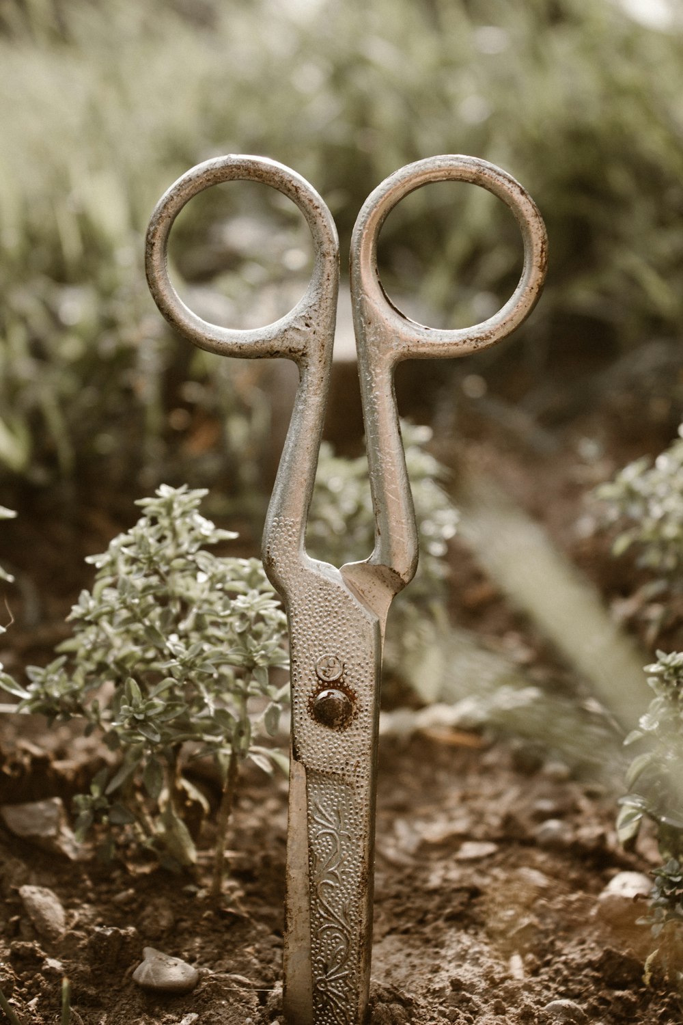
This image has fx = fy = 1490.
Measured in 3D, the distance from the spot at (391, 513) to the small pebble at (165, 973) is 88 mm.
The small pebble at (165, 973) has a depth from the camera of 255 mm.
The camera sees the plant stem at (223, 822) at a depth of 275 mm.
